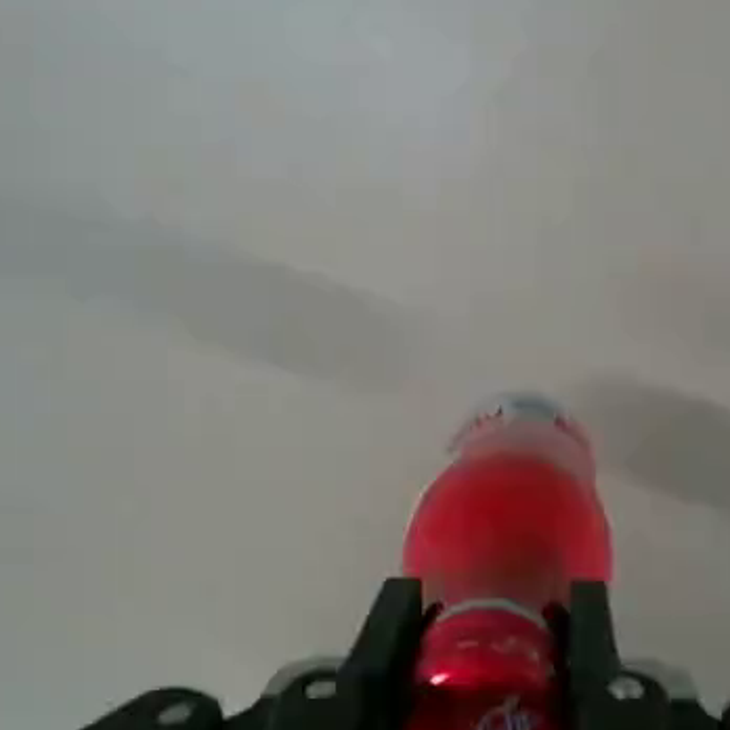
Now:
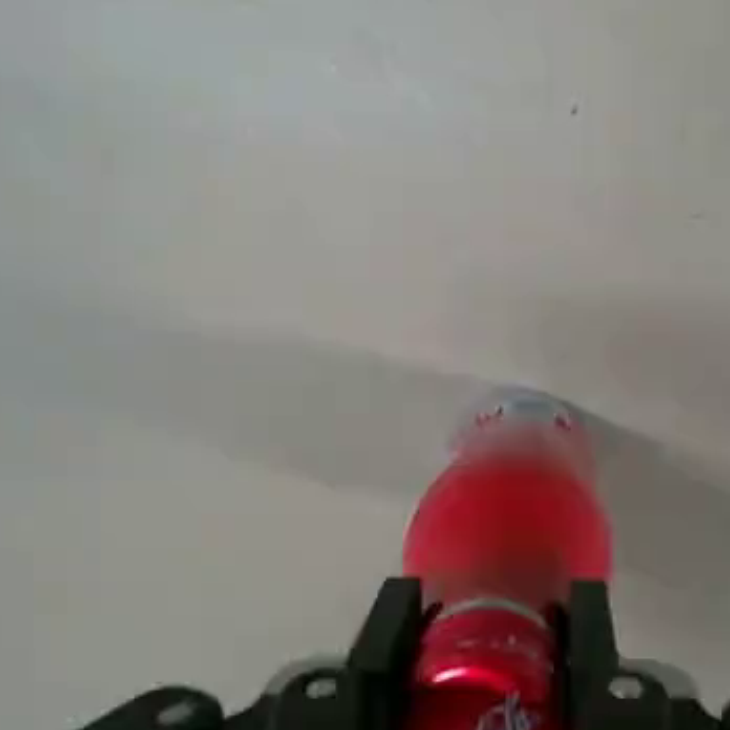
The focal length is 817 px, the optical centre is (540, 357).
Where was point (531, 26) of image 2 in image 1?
[453, 120]
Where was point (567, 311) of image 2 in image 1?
[475, 312]
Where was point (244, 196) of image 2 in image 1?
[259, 226]
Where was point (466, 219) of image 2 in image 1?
[408, 248]
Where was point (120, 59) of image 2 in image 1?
[178, 132]
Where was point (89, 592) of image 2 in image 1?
[147, 493]
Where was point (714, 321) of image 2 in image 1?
[575, 323]
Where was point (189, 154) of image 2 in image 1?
[223, 197]
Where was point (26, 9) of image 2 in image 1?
[117, 97]
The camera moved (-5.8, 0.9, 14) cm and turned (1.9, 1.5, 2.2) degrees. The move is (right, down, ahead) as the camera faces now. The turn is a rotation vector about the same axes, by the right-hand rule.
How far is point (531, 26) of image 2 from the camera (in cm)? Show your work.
Same point in image 1: (453, 120)
Lens distortion: small
Corrected for the turn = (453, 120) rotated by (-1.9, -1.5, -2.2) degrees = (424, 152)
Parallax in y = 152 - 26 = 126 px
Pixels from centre = 152 - 357 = -205 px
Depth = (focal length × move down - pixels from centre × move ahead) / parallax = (817 × 0.9 - (-205) × 14) / 126 = (735.3 - (-2870)) / 126 = 3605.3 / 126 = 28.6 cm
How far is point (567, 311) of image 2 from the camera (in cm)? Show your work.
Same point in image 1: (475, 312)
Lens distortion: small
Corrected for the turn = (475, 312) rotated by (-1.9, -1.5, -2.2) degrees = (452, 342)
Parallax in x = 452 - 567 = -115 px
Pixels from centre = 452 - 540 = -88 px
Depth = (focal length × move right - pixels from centre × move ahead) / parallax = (817 × (-5.8) - (-88) × 14) / (-115) = (-4738.6 - (-1232)) / (-115) = -3506.6 / (-115) = 30.5 cm
